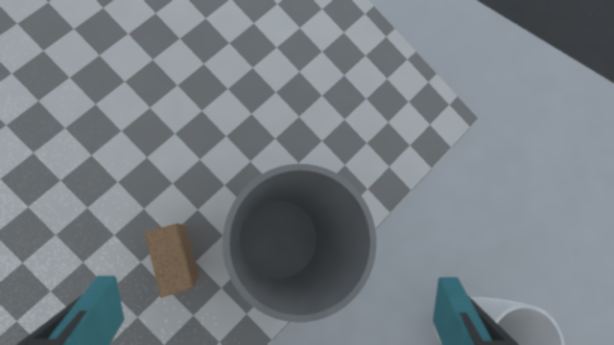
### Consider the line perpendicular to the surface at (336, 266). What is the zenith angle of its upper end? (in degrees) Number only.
84

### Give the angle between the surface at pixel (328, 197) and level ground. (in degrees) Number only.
84

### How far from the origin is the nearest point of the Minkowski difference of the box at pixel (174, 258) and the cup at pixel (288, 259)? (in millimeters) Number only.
19

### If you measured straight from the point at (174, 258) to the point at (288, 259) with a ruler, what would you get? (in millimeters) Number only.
87

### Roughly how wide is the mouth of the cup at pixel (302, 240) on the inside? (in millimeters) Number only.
66

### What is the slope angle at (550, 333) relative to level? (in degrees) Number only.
90

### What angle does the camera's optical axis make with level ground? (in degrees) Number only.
76

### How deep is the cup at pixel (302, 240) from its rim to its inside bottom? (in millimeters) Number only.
79

